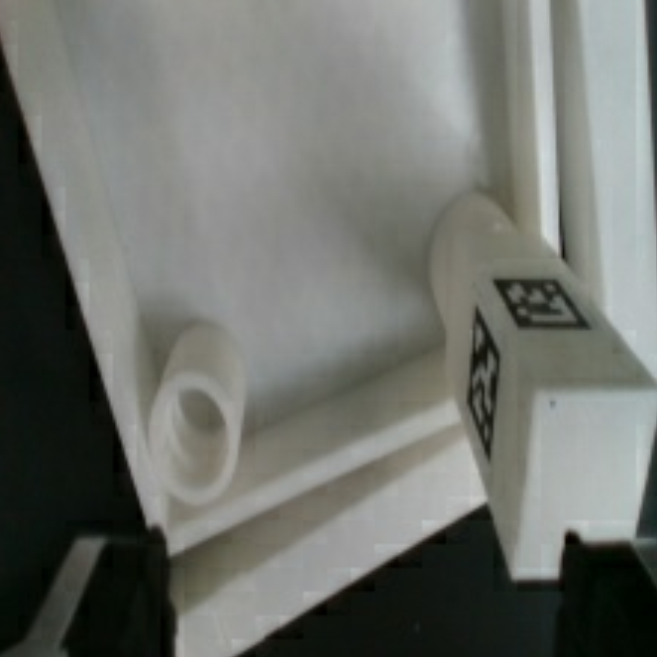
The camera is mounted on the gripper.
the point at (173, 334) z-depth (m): 0.198
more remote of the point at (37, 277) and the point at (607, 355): point at (37, 277)
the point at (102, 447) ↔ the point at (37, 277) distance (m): 0.049
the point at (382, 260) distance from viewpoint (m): 0.195
